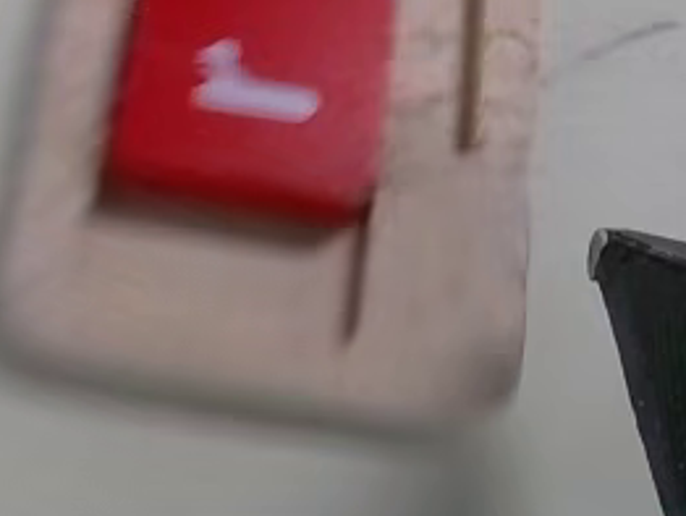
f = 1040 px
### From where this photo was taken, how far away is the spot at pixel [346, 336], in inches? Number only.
4.5

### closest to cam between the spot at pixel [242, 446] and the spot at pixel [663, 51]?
spot at pixel [242, 446]

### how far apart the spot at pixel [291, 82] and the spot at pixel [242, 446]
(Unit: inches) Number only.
1.6

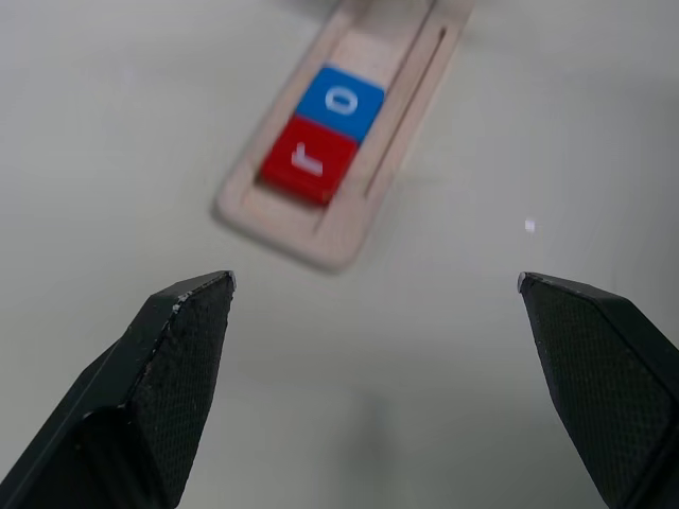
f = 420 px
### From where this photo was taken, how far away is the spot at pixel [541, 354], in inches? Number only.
3.6

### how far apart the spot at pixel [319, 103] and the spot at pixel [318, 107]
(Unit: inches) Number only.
0.1

